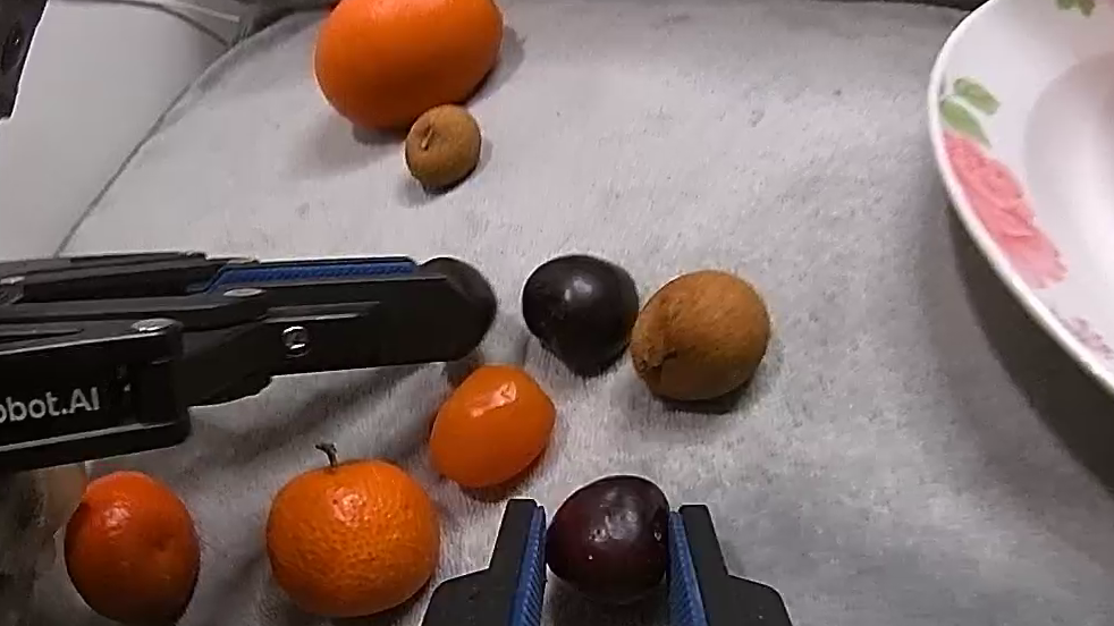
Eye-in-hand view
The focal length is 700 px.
[request] Cutting away the image from the top down, is the dark plum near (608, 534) gone before the small brown fruit near (703, 330)?
[reply] No
[request] Suppose the dark plum was accidentally set down in the small orange fruit near (413, 37)'s spot. To return it, should it go left or right in this view?
[reply] Right
[request] First claim: the dark plum is not nearer the camera than the small orange fruit near (413, 37). Second claim: the small orange fruit near (413, 37) is not nearer the camera than the dark plum. Which is accurate, the second claim or the first claim?
[reply] The second claim
[request] Suppose another picture is butted against this photo's left edge. Is the white floral plate near (1081, 206) nearer that shared border than the opposite edge?
[reply] No
